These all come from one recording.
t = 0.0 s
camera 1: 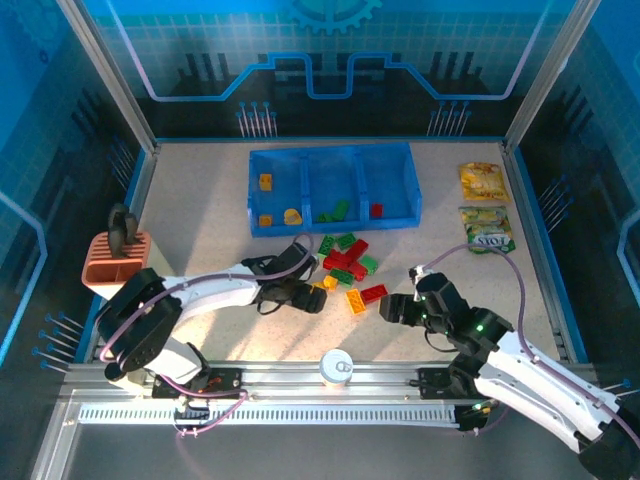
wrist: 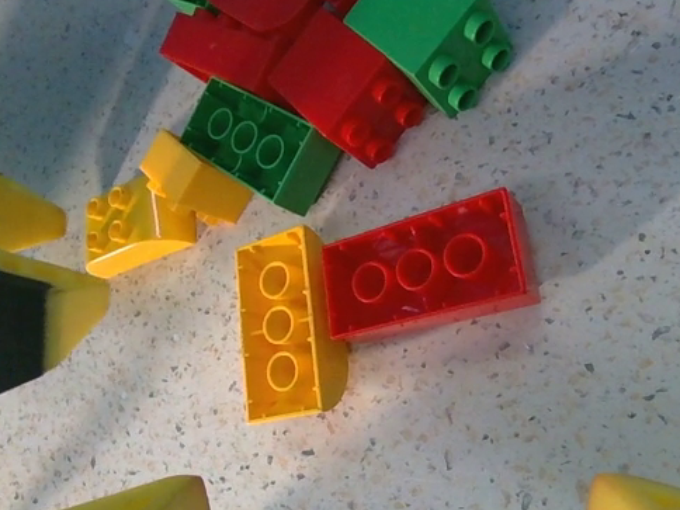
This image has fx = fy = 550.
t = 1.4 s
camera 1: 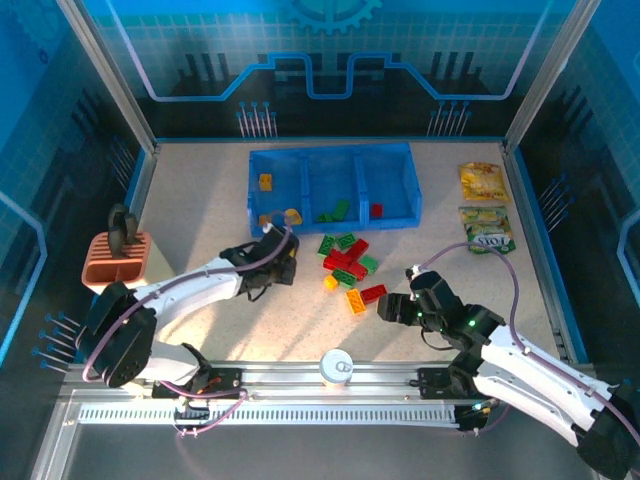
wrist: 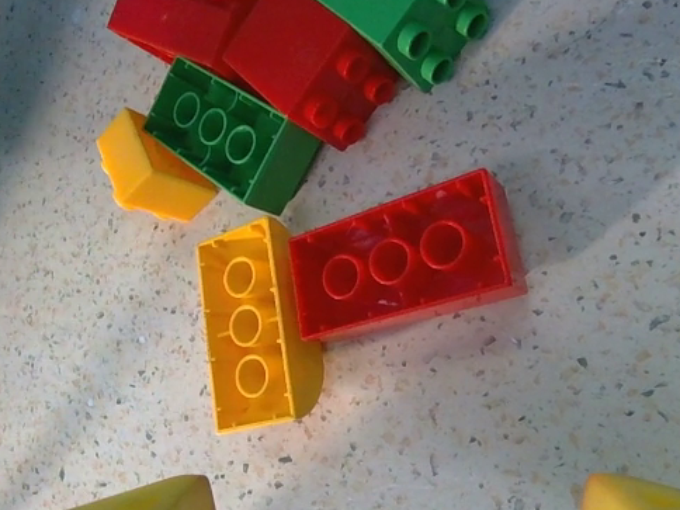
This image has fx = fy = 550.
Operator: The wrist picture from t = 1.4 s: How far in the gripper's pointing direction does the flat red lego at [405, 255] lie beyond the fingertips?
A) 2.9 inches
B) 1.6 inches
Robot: A
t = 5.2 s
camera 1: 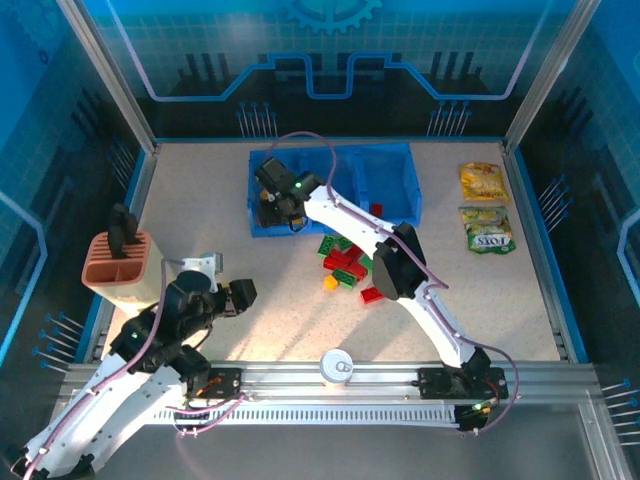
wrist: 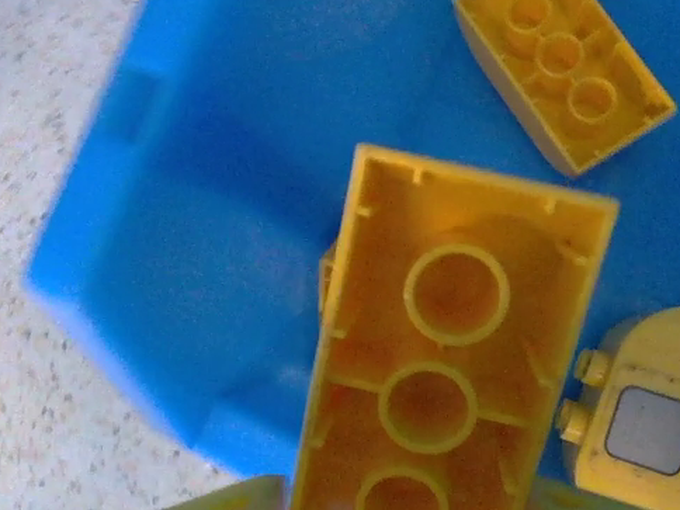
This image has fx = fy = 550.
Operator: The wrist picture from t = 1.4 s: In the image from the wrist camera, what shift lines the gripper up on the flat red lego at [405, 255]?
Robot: 0.1 inches right / 0.6 inches up
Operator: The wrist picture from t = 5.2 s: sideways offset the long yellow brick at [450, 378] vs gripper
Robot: 0.3 inches right
